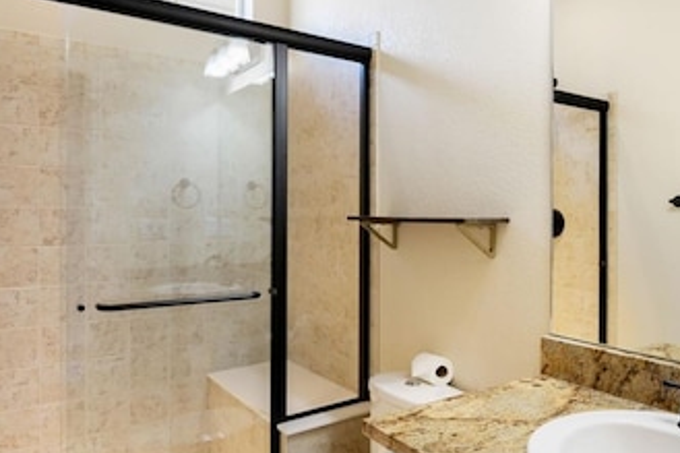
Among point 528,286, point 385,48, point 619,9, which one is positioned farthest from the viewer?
point 385,48

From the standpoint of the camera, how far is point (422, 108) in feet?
6.07

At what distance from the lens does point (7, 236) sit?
7.69 ft

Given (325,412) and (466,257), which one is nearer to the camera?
(466,257)

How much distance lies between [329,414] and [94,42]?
1.58m

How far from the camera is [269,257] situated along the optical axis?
2.09 metres

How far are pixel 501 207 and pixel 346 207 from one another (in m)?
0.84

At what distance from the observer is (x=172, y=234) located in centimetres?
217

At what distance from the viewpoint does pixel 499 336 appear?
153 cm

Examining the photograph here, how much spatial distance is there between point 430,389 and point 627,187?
34.7 inches

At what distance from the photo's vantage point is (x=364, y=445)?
209cm

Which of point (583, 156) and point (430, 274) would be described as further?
point (430, 274)

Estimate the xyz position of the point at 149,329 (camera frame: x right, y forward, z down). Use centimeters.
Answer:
(-71, 226, 40)

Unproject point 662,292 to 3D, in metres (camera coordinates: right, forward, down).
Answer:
(0.73, 1.11, 0.15)

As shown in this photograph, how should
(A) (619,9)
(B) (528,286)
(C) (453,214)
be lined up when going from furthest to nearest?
(C) (453,214)
(B) (528,286)
(A) (619,9)

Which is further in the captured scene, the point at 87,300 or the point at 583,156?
the point at 87,300

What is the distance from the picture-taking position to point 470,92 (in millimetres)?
1632

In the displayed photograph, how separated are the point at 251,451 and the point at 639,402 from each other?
59.7 inches

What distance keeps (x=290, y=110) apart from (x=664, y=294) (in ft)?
4.76

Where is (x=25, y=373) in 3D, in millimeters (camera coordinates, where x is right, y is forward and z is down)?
(-1205, 2376, 580)

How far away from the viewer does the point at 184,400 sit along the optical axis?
2361 mm

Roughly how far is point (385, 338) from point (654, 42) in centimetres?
138

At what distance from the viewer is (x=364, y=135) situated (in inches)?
85.7
